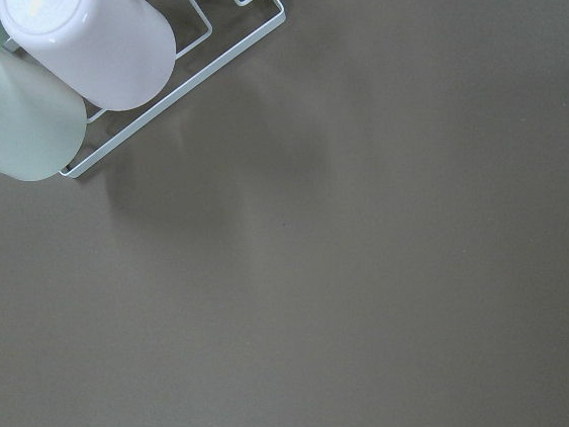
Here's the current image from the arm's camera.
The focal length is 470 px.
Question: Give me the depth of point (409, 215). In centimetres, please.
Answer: Roughly 36.4 centimetres from the viewpoint.

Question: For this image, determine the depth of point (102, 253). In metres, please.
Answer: Maybe 0.391 metres.

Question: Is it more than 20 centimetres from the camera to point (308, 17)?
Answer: Yep.

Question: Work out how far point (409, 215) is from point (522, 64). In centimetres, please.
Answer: approx 14.5 centimetres

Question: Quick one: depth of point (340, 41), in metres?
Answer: Close to 0.381 metres.

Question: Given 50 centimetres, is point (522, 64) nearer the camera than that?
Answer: Yep.

